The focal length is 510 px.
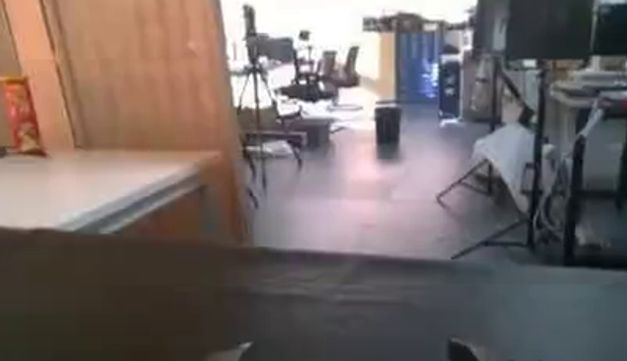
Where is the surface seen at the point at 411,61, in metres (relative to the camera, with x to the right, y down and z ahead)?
(1.212, -1.443, 6.431)

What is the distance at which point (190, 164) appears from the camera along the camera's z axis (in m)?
1.22

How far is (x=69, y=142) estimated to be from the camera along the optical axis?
65.39 inches

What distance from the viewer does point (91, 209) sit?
2.978 ft

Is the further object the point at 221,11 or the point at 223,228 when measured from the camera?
the point at 223,228

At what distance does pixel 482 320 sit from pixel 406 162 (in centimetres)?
420.0

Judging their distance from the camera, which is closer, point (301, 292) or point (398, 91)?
point (301, 292)

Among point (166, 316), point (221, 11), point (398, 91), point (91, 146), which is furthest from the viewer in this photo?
point (398, 91)

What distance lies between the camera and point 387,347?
1.434 ft

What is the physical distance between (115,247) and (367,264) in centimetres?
36.5

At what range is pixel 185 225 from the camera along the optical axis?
132.6 centimetres

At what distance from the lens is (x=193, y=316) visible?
51.7 cm

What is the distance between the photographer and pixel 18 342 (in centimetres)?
48.9

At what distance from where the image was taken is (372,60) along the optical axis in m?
6.48

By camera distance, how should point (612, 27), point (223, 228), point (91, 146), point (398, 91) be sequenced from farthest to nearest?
point (398, 91)
point (612, 27)
point (91, 146)
point (223, 228)

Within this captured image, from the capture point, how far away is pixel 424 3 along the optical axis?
20.517 ft

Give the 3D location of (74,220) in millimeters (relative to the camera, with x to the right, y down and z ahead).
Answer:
(-403, 69, 868)

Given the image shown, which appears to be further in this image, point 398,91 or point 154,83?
point 398,91

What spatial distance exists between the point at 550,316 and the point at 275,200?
10.985ft

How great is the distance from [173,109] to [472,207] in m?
2.36

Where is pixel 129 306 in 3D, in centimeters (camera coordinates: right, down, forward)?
(-19.9, 13.6, 54.7)

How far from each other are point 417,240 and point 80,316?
2468mm

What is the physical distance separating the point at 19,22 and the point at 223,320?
1.54 meters
